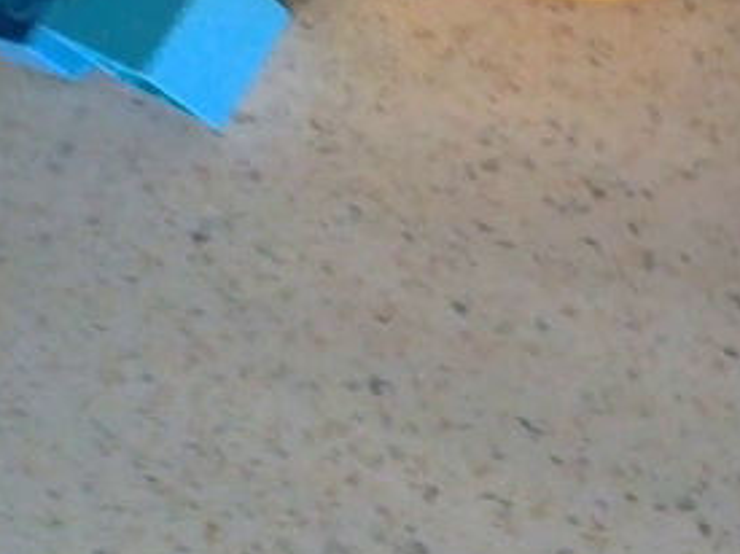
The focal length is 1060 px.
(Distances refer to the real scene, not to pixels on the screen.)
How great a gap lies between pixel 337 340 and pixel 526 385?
50mm

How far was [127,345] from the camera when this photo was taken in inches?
11.35

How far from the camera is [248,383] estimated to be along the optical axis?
0.868 ft

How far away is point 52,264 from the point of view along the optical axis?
31.3cm

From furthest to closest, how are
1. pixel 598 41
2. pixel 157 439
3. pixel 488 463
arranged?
pixel 157 439 > pixel 598 41 > pixel 488 463

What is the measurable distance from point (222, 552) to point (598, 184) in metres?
0.121

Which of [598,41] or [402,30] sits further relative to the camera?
[402,30]

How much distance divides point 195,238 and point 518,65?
0.320ft

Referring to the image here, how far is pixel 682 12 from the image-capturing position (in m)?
0.237

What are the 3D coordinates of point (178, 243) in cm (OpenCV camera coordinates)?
(-5.0, -0.9, 29.1)

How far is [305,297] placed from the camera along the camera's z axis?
0.265m

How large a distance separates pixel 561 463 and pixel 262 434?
76 millimetres

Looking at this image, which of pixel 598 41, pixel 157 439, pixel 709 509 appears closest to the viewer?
pixel 709 509

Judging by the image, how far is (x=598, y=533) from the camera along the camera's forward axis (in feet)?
0.684

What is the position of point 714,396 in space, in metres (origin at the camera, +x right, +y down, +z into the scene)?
(0.069, 0.024, 0.205)

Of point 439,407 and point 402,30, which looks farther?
point 402,30

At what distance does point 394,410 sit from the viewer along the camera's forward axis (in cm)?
24.1

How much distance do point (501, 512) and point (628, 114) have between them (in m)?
0.093

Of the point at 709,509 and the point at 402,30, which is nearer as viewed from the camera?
the point at 709,509

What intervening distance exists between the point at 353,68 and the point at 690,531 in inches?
5.85

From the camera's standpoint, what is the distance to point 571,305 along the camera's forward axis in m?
0.228

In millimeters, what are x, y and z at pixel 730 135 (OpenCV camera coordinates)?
(79, -31, 221)

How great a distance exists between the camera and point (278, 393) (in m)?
0.259
